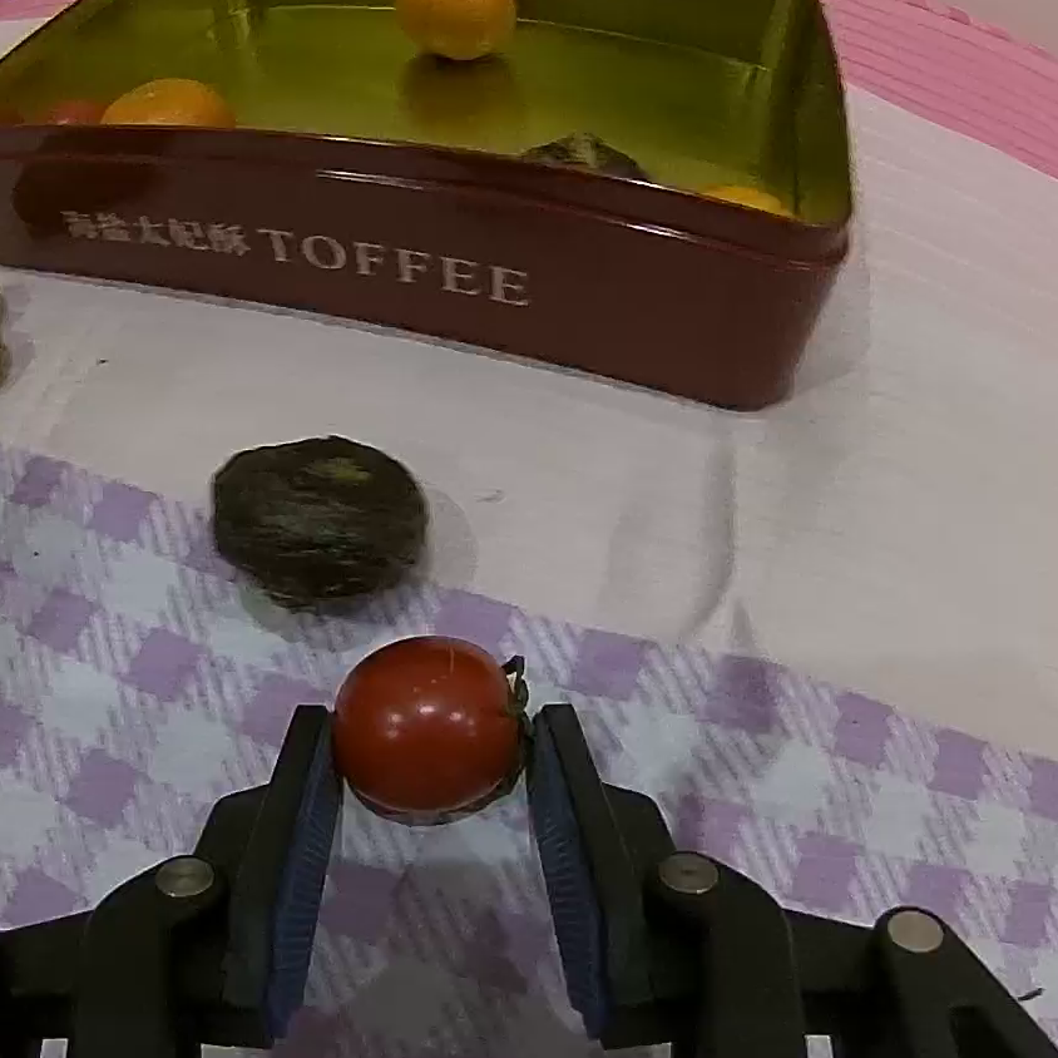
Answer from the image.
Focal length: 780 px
Which one is closer to the lens, the red fruit seen at (425, 720) or the orange seen at (460, 13), in this image? -> red fruit
How wide is the red fruit seen at (425, 720), for grasping purposes, in inches? -> 1.1
